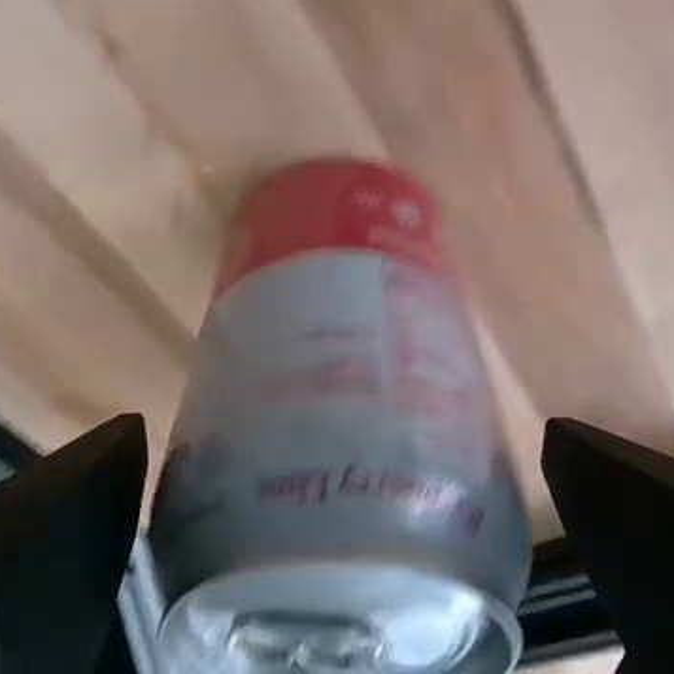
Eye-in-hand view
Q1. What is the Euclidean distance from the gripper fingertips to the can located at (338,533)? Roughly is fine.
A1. 3 centimeters.

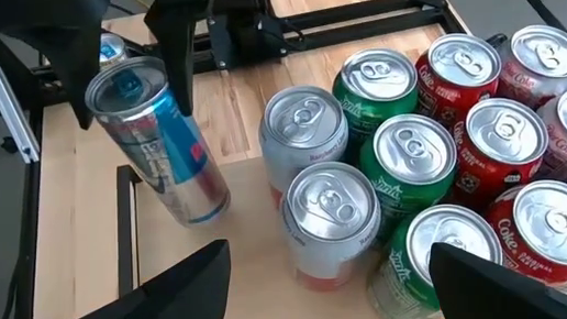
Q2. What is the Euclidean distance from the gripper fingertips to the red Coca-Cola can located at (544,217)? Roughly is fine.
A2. 16 centimeters.

